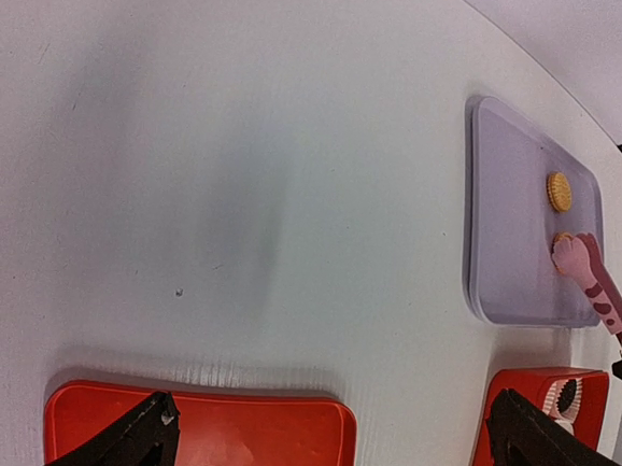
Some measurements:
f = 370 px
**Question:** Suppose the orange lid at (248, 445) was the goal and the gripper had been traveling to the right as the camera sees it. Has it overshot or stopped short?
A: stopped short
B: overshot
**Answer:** B: overshot

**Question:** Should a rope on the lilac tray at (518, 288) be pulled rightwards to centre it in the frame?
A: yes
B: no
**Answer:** B: no

